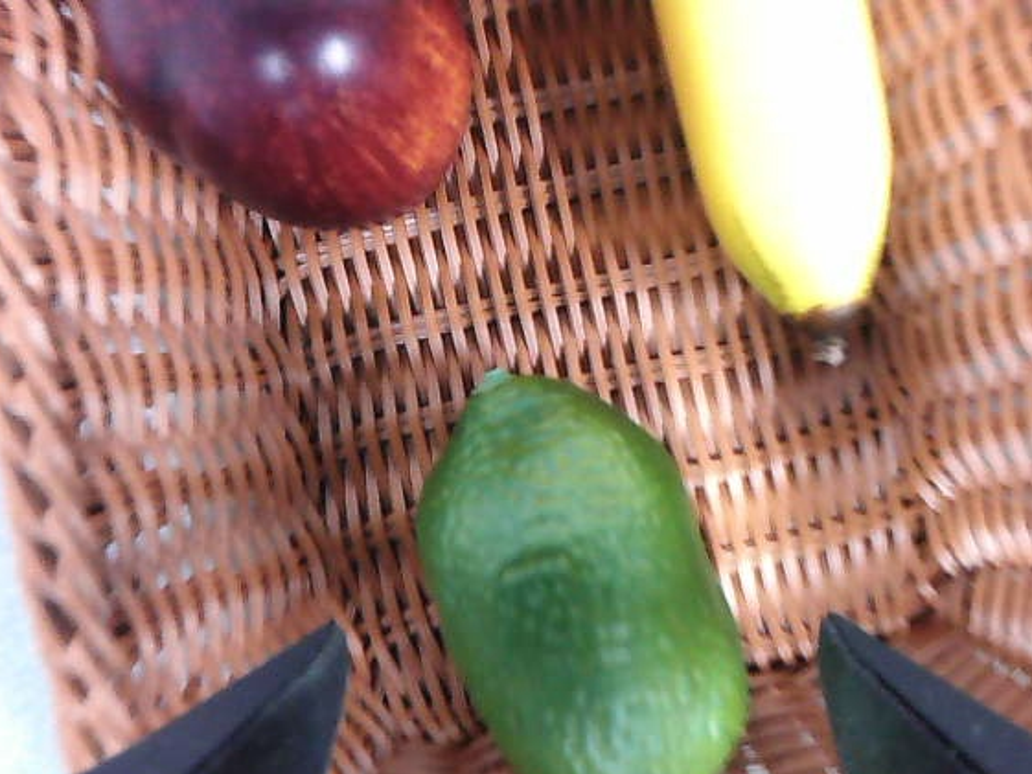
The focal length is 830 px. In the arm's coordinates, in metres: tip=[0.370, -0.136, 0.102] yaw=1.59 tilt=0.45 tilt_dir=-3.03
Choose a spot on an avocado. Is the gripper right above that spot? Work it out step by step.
Avocado: pixel (576, 598)
Going straight down, the gripper lands at: (596, 629)
Error right in the image ≈ -0.003 m
Error up in the image ≈ 0.005 m
Image right, in the arm's axes = (cos(yaw), sin(yaw)) = (cos(1.59), sin(1.59)) = (-0.019, 1.000)
Image up, in the arm's axes = (-sin(yaw), cos(yaw)) = (-1.000, -0.019)
Move = error right * image right + error up * image up = -0.003 * (-0.019, 1.000) + 0.005 * (-1.000, -0.019) = (-0.005, -0.003) m
Goal = tip + move = (0.370, -0.136) + (-0.005, -0.003) = (0.365, -0.139) m
Length of the move = sqrt((-0.005)^2 + (-0.003)^2) = 0.006 m
Lined up (within 0.02 m)? 0.006 < 0.02, so yes
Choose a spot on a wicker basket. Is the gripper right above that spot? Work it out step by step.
Wicker basket: pixel (1014, 462)
Going straight down, the gripper lands at: (596, 629)
Error right in the image ≈ 0.081 m
Error up in the image ≈ 0.028 m
Image right, in the arm's axes = (cos(yaw), sin(yaw)) = (cos(1.59), sin(1.59)) = (-0.019, 1.000)
Image up, in the arm's axes = (-sin(yaw), cos(yaw)) = (-1.000, -0.019)
Move = error right * image right + error up * image up = 0.081 * (-0.019, 1.000) + 0.028 * (-1.000, -0.019) = (-0.030, 0.080) m
Goal = tip + move = (0.370, -0.136) + (-0.030, 0.080) = (0.340, -0.056) m
Length of the move = sqrt((-0.030)^2 + 0.080^2) = 0.085 m
Lined up (within 0.02 m)? 0.085 >= 0.02, so no
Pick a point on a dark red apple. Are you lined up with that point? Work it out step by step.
Dark red apple: pixel (287, 102)
Going straight down, the gripper lands at: (596, 629)
Error right in the image ≈ -0.050 m
Error up in the image ≈ 0.089 m
Image right, in the arm's axes = (cos(yaw), sin(yaw)) = (cos(1.59), sin(1.59)) = (-0.019, 1.000)
Image up, in the arm's axes = (-sin(yaw), cos(yaw)) = (-1.000, -0.019)
Move = error right * image right + error up * image up = -0.050 * (-0.019, 1.000) + 0.089 * (-1.000, -0.019) = (-0.088, -0.052) m
Goal = tip + move = (0.370, -0.136) + (-0.088, -0.052) = (0.282, -0.188) m
Length of the move = sqrt((-0.088)^2 + (-0.052)^2) = 0.102 m
Lined up (within 0.02 m)? 0.102 >= 0.02, so no
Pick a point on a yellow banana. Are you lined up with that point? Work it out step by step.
Yellow banana: pixel (784, 138)
Going straight down, the gripper lands at: (596, 629)
Error right in the image ≈ 0.036 m
Error up in the image ≈ 0.087 m
Image right, in the arm's axes = (cos(yaw), sin(yaw)) = (cos(1.59), sin(1.59)) = (-0.019, 1.000)
Image up, in the arm's axes = (-sin(yaw), cos(yaw)) = (-1.000, -0.019)
Move = error right * image right + error up * image up = 0.036 * (-0.019, 1.000) + 0.087 * (-1.000, -0.019) = (-0.088, 0.034) m
Goal = tip + move = (0.370, -0.136) + (-0.088, 0.034) = (0.282, -0.102) m
Length of the move = sqrt((-0.088)^2 + 0.034^2) = 0.094 m
Lined up (within 0.02 m)? 0.094 >= 0.02, so no
